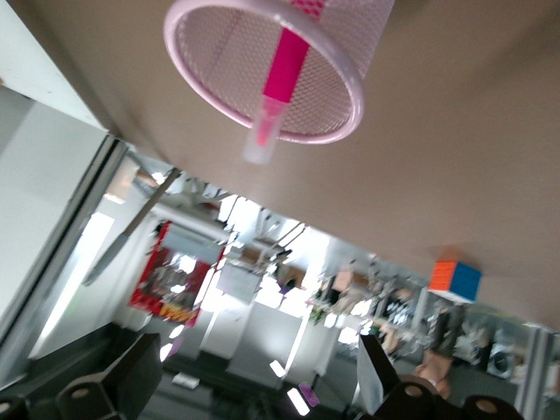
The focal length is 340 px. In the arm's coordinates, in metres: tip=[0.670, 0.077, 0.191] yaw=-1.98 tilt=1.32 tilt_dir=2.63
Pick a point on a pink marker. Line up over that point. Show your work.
Pink marker: pixel (292, 48)
Spot straight below the gripper: (389, 8)
Offset right in the picture ~ -0.029 m
Offset up in the picture ~ 0.058 m (measured parallel to the ground, though from here the point appears below the landing spot)
Picture right, in the arm's axes = (cos(yaw), sin(yaw)) = (cos(-1.98), sin(-1.98)) = (-0.398, -0.917)
Picture up, in the arm's axes = (-sin(yaw), cos(yaw)) = (0.917, -0.398)
Move = offset right * picture right + offset up * picture up = -0.029 * (-0.398, -0.917) + 0.058 * (0.917, -0.398) = (0.065, 0.004) m
Target = tip + move = (0.670, 0.077) + (0.065, 0.004) = (0.735, 0.081) m
Length of the move = sqrt(0.065**2 + 0.004**2) = 0.065 m
Lined up before moving (within 0.02 m)? 0.065 >= 0.02, so no
